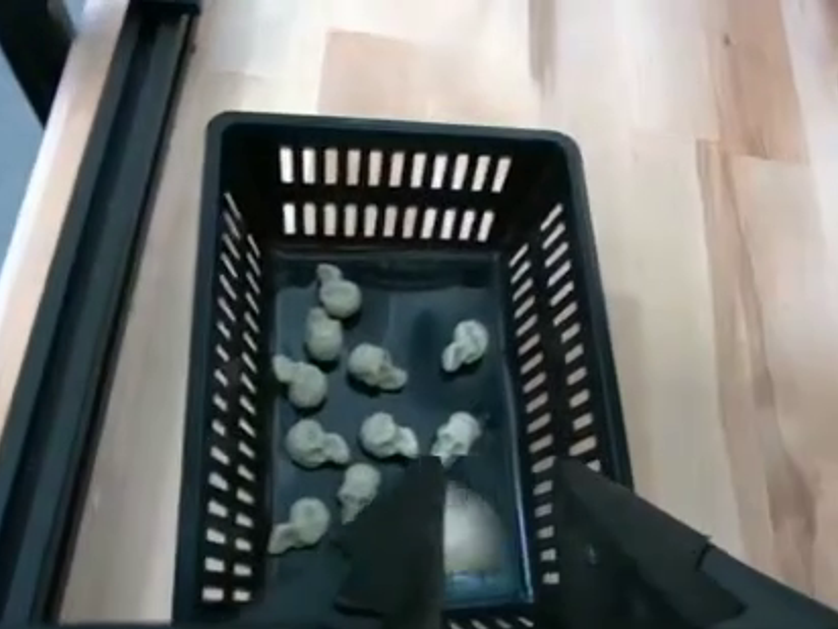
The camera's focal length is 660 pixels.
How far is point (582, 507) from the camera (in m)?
0.088
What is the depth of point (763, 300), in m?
0.264
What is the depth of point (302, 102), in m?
0.261
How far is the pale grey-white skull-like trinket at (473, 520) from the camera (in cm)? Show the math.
Physical size ~ 2.6 cm
Edge pixels: (473, 491), (473, 575)
Apparent size = 575 - 491 = 84 px
Depth = focal length * physical size / apparent size = 660 * 2.6 / 84 = 20.4 cm
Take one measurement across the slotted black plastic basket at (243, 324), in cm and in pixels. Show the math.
Physical size ~ 11.4 cm
Edge pixels: (189, 385), (623, 416)
Apparent size = sqrt((623 - 189)**2 + (416 - 385)**2) = 435 px
